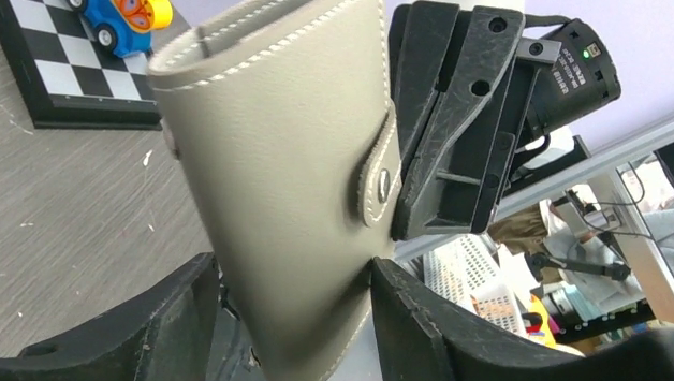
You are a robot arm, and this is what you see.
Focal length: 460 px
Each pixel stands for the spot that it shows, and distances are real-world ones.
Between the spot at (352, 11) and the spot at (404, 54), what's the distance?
About 116 mm.
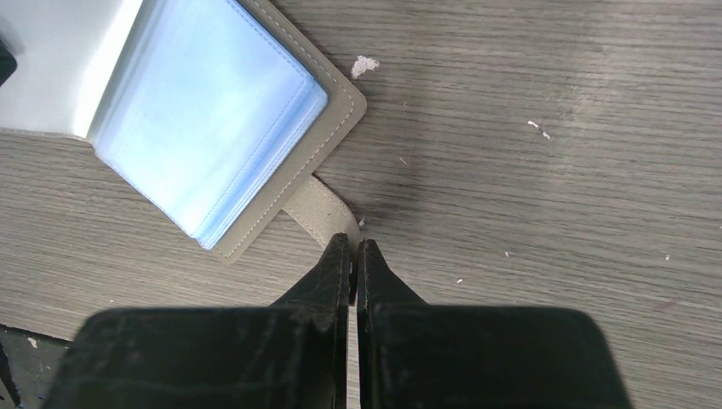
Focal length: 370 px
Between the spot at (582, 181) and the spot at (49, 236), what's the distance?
About 268 mm.
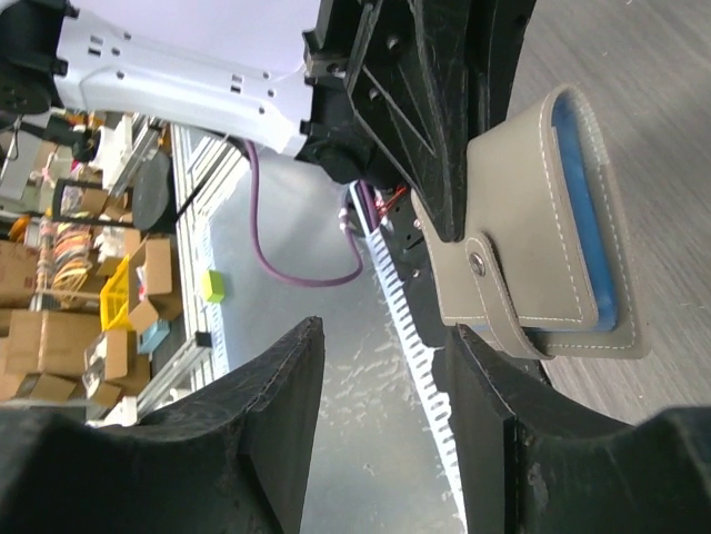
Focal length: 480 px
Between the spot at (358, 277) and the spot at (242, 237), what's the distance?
About 304 mm.
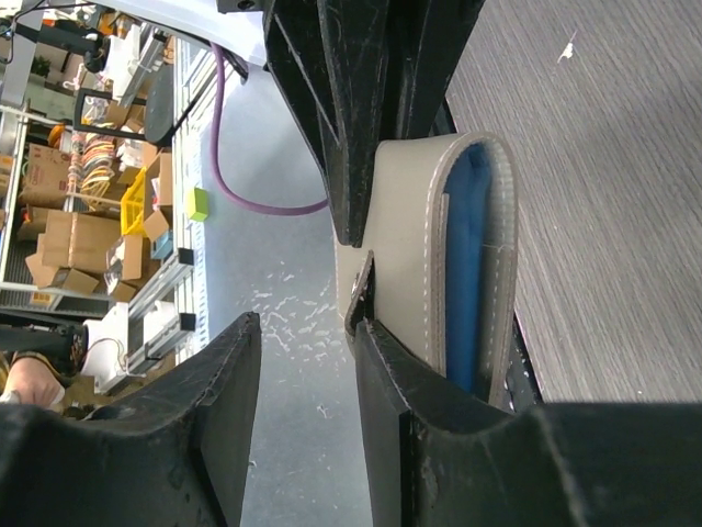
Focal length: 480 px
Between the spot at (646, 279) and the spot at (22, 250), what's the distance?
About 4036 mm.
